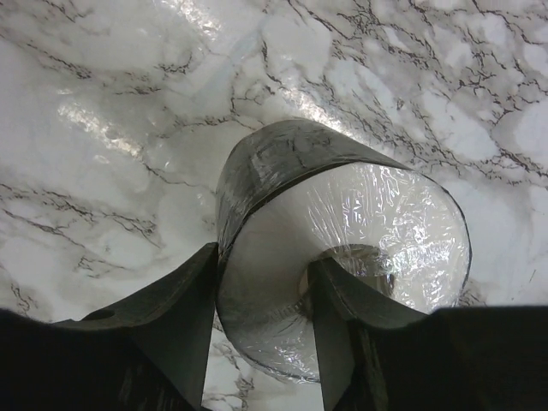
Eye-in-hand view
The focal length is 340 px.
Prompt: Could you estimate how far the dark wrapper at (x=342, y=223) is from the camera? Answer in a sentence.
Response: In camera coordinates, the dark wrapper at (x=342, y=223) has a depth of 4.2 inches.

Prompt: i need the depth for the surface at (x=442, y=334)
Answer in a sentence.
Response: The surface at (x=442, y=334) lies at roughly 1.5 inches from the camera.

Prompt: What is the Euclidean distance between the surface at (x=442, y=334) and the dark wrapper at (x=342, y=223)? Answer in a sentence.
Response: As the crow flies, the surface at (x=442, y=334) to the dark wrapper at (x=342, y=223) is 2.8 inches.

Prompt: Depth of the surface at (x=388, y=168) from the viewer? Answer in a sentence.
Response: The surface at (x=388, y=168) lies at roughly 4.0 inches from the camera.

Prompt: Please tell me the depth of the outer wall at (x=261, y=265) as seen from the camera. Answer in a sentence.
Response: The distance from the camera to the outer wall at (x=261, y=265) comes out to 4.3 inches.

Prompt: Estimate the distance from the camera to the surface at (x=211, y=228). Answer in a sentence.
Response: From the lens, the surface at (x=211, y=228) is about 8.7 inches away.

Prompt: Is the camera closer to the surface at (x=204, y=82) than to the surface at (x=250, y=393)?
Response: yep

